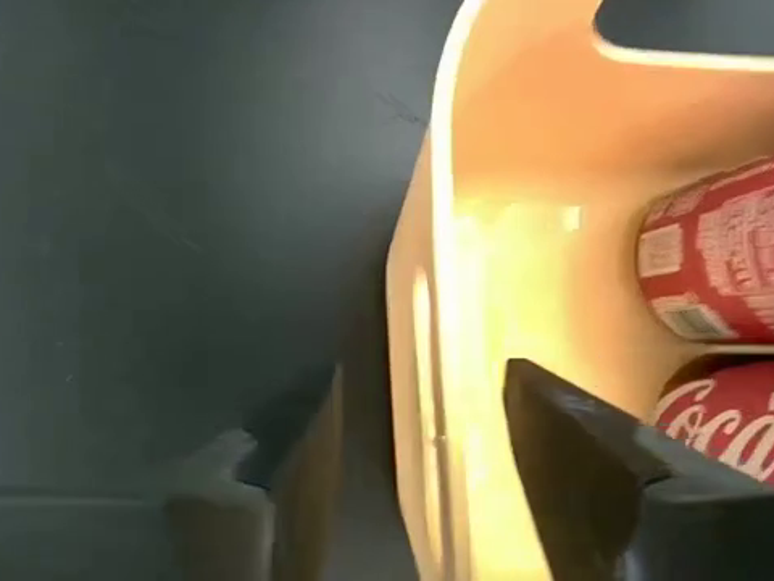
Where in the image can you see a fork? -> not visible
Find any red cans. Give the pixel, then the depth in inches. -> x=768, y=242, 6 inches
